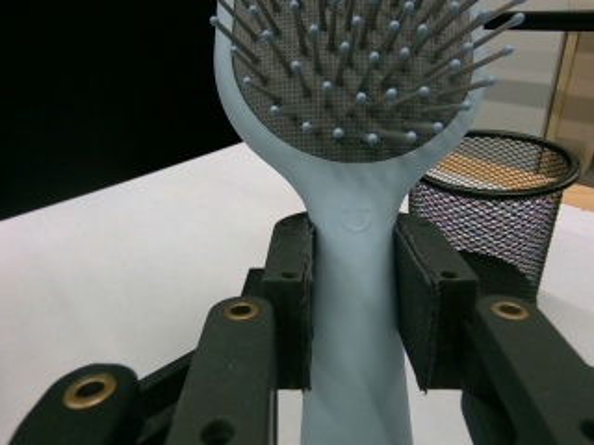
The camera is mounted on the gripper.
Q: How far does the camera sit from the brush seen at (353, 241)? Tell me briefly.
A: Looks like 84 mm.
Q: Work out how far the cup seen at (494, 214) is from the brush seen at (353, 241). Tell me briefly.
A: 134 mm or so.
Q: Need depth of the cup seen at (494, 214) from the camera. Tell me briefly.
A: Close to 189 mm.
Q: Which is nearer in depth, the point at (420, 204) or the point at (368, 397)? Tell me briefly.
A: The point at (368, 397) is nearer the lens.
